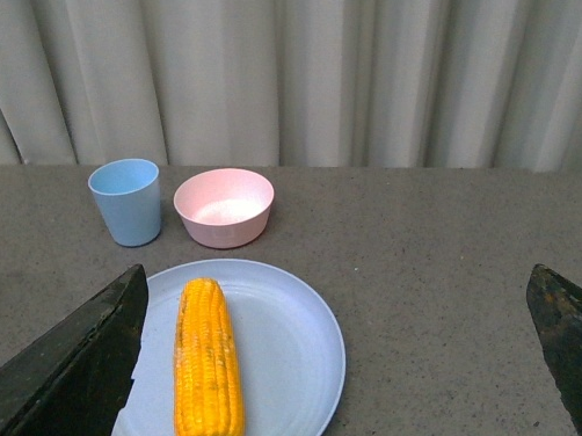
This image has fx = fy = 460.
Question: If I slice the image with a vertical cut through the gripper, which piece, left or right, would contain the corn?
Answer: left

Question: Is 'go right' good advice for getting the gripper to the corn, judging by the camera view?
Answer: no

